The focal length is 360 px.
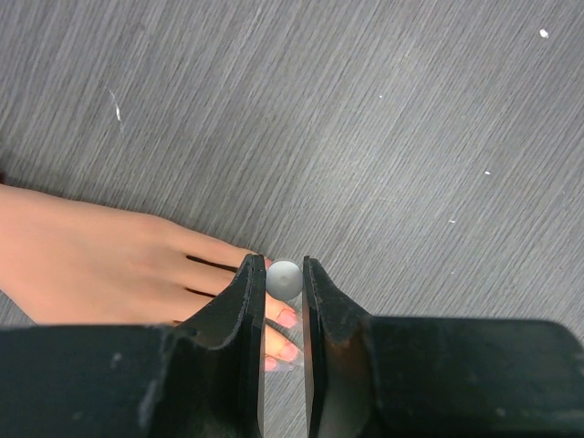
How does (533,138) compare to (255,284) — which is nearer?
(255,284)

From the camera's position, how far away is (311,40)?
0.19 m

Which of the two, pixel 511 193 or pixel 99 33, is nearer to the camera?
pixel 99 33

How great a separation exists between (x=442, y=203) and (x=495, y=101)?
6.4 centimetres

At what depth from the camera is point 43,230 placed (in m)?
0.17

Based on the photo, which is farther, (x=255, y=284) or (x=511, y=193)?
(x=511, y=193)

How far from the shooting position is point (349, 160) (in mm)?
205

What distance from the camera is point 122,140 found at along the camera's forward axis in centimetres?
19.8

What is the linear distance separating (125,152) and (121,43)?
0.06 meters

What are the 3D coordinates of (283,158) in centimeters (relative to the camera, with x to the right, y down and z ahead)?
(-0.5, -3.5, 20.3)

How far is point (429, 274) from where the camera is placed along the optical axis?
0.720 feet

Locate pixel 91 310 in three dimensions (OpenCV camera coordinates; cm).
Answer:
(-10.1, 4.5, 17.9)

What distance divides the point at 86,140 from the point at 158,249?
0.247ft

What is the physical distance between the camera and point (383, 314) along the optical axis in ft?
0.73

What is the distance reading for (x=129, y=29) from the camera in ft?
0.62

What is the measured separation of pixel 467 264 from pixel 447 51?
12.4cm

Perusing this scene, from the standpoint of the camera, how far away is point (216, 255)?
200mm

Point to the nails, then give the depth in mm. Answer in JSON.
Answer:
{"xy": [286, 318], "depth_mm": 212}
